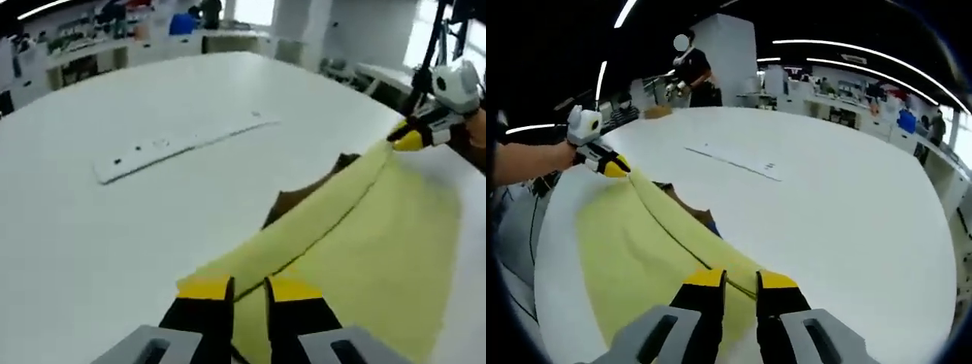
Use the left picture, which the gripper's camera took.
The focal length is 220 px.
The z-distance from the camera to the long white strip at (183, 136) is 29cm.
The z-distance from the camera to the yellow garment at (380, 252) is 17cm.
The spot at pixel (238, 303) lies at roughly 14cm from the camera.
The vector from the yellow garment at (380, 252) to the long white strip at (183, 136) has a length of 28cm.
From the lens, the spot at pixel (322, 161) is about 28cm away.
